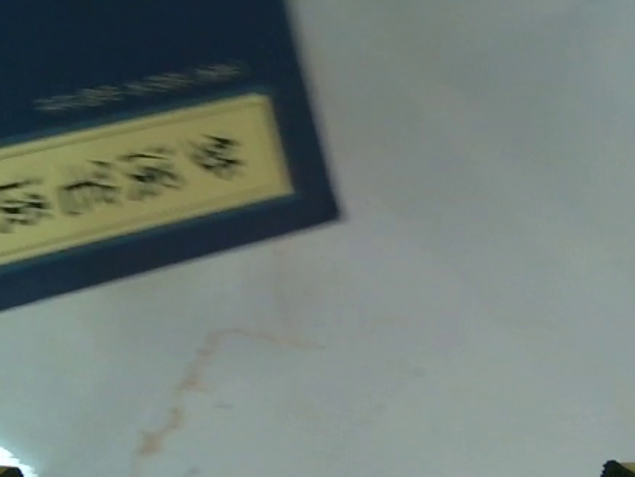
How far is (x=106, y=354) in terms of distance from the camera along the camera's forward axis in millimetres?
173

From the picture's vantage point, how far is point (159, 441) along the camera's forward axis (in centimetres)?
17.8

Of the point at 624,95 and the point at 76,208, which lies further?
the point at 624,95

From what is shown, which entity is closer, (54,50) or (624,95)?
(54,50)

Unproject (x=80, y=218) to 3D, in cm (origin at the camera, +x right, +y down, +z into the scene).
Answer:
(-6.9, -0.6, 16.4)

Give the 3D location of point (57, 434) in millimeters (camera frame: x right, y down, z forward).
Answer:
(-81, 61, 170)

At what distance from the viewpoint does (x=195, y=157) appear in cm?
17.4

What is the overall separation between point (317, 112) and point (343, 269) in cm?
5.2

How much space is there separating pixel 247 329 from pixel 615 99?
15.8cm

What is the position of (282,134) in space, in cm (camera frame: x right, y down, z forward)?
(-1.1, -3.2, 18.1)

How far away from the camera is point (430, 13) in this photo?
196 mm

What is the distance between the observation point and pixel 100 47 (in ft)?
0.54

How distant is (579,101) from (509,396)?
11.1 centimetres

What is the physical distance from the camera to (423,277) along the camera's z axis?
20.0cm

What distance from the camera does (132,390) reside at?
17.6 centimetres

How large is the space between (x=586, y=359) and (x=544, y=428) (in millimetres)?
31

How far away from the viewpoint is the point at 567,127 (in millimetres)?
211

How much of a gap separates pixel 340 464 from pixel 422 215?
0.09 metres

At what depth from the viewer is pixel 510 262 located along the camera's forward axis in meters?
0.21

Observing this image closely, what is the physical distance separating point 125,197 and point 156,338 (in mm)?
45
